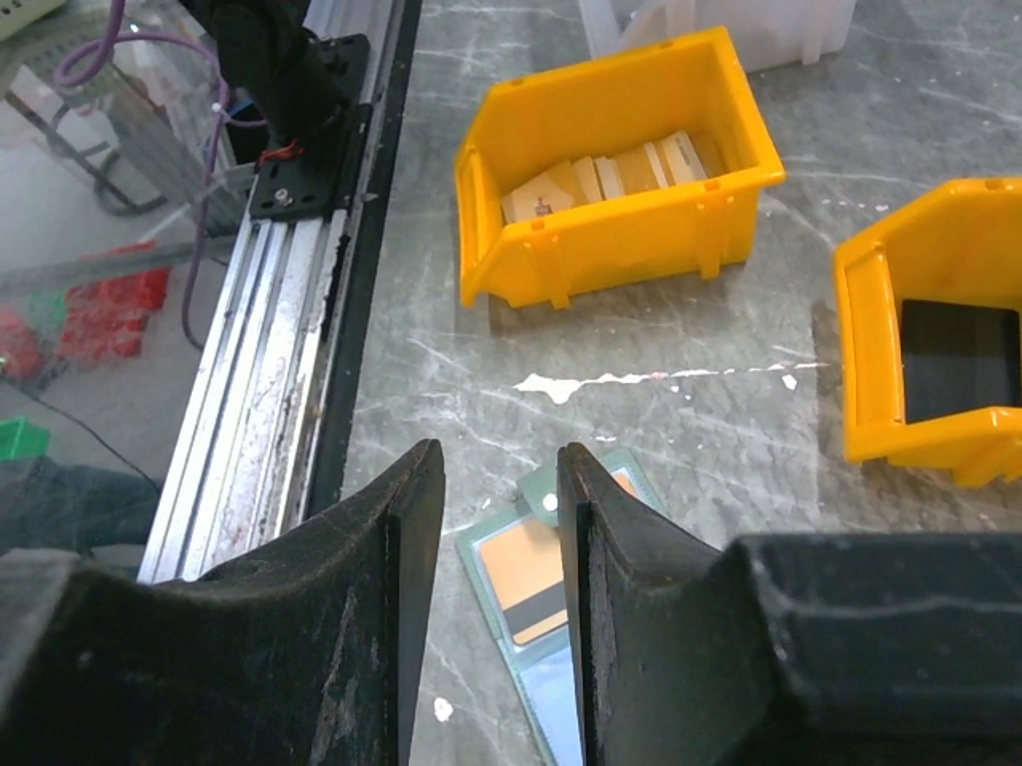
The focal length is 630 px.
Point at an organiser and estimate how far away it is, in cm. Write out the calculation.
Position in the image: (601, 107)
Edge pixels: (458, 218), (769, 138)
Apparent span = √((769 - 458)² + (218 - 138)²) = 321 px
Real span ≈ 18.6 cm
Depth = focal length × real span / apparent span = 630 × 18.6 / 321 = 36.5 cm
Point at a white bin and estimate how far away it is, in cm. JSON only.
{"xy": [775, 32], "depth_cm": 41.0}
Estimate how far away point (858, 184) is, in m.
0.38
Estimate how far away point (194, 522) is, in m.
0.38
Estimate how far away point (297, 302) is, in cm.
44.0
